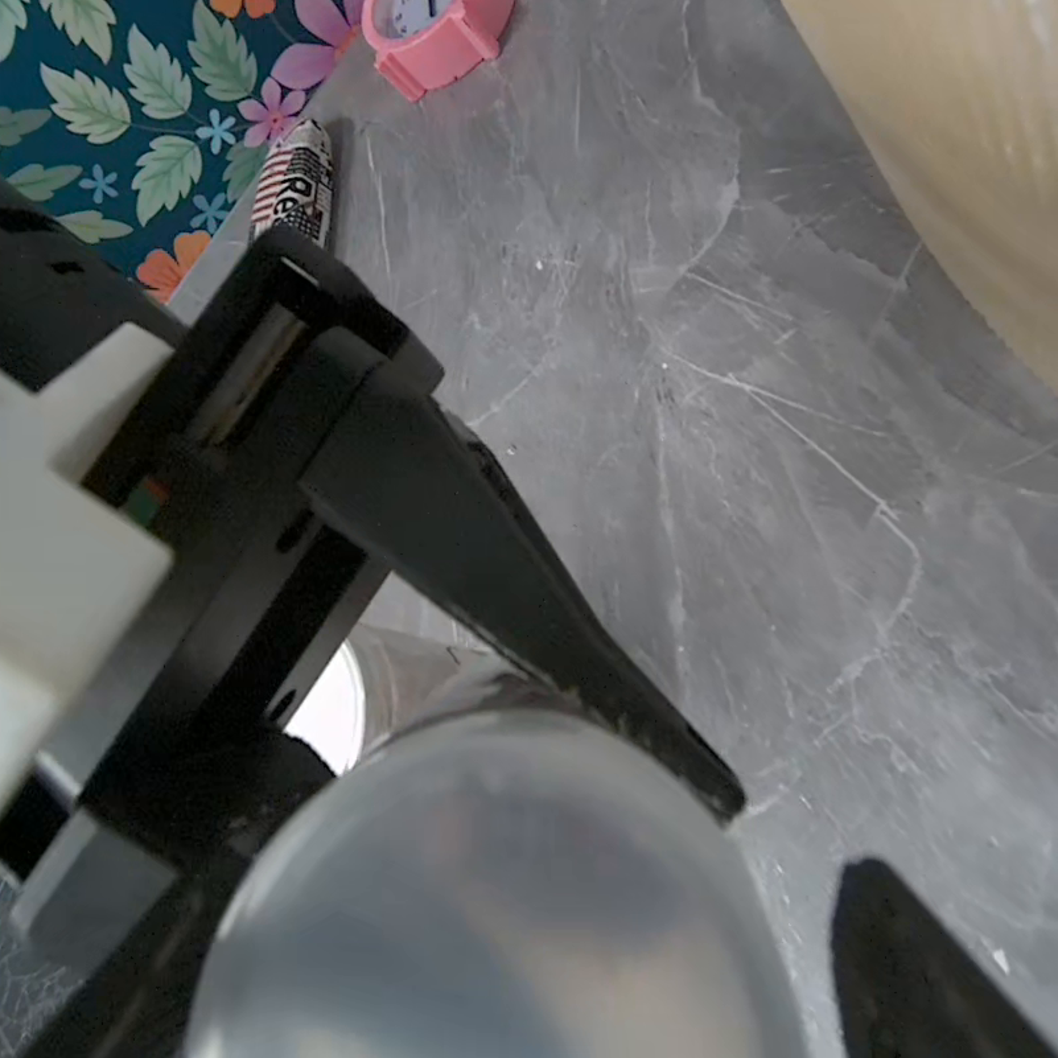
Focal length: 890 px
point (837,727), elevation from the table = 0.0 cm.
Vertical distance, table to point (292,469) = 29.0 cm.
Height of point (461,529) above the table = 27.4 cm.
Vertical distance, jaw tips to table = 28.8 cm.
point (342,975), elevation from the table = 30.9 cm.
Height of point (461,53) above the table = 2.0 cm.
